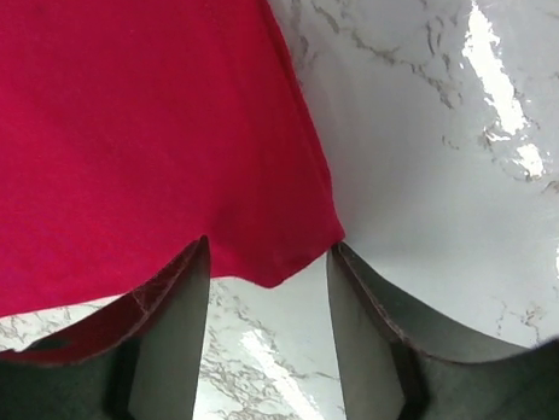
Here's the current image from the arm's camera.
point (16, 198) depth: 16.4 cm
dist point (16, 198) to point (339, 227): 11.3 cm
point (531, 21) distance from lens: 10.7 cm
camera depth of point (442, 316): 8.9 cm
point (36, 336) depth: 21.0 cm
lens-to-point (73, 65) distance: 13.1 cm
